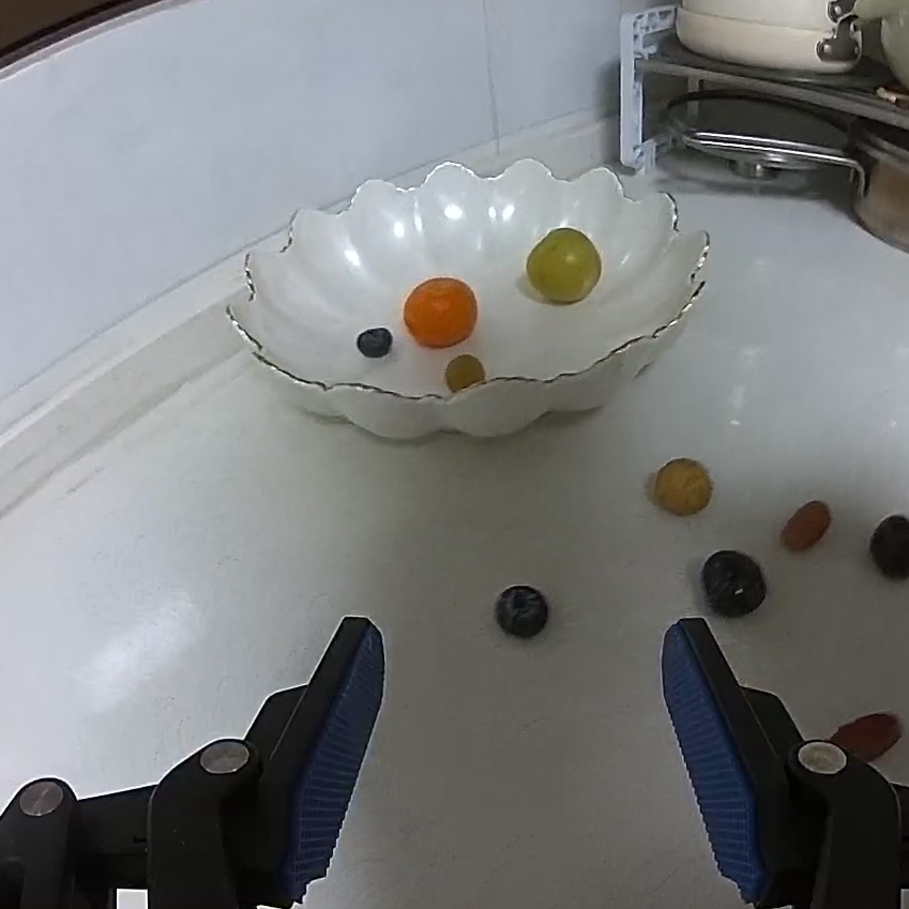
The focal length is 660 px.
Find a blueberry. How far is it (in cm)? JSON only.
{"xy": [735, 585], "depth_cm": 25.6}
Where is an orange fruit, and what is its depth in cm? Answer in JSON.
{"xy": [443, 304], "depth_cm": 38.6}
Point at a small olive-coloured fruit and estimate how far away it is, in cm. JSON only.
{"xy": [562, 266], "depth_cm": 40.3}
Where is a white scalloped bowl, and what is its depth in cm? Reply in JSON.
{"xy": [336, 275], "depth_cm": 43.8}
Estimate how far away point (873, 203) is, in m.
0.492
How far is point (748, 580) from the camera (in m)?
0.257
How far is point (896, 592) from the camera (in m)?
0.266
